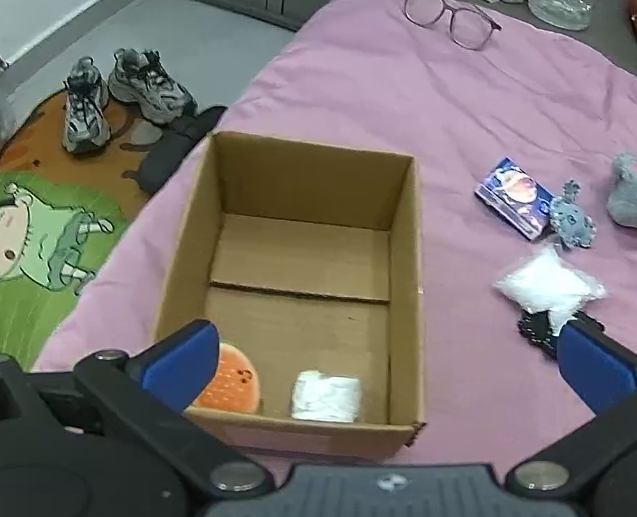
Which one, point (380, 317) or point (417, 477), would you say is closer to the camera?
point (417, 477)

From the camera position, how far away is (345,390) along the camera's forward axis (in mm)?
338

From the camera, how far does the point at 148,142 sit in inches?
43.42

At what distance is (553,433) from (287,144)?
29.2 cm

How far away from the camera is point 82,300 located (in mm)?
386

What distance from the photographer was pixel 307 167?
1.266 feet

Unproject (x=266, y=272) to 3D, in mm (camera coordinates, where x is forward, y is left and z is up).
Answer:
(409, 41, -11)

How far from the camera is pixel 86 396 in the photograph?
88 millimetres

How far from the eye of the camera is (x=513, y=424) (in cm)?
35.2

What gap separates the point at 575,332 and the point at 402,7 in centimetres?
64.0

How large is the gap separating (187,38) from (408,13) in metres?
0.93

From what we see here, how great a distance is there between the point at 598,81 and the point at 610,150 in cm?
12.9

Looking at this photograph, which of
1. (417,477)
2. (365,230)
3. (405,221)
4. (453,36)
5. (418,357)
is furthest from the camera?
(453,36)

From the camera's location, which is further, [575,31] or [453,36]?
[575,31]

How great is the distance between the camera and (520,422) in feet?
1.16

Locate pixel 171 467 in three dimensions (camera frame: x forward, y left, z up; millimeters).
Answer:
(69, 22, -30)

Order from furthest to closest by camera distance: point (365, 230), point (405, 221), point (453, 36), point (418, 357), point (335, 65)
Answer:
point (453, 36) → point (335, 65) → point (365, 230) → point (405, 221) → point (418, 357)

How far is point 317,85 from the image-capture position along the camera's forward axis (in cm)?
54.0

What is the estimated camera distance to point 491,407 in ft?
1.19

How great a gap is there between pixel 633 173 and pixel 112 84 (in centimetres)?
112.1

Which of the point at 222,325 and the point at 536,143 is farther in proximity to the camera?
the point at 536,143

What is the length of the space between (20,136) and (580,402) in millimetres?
1234

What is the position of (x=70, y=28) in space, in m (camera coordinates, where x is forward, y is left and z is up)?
(1.258, 0.731, 0.622)
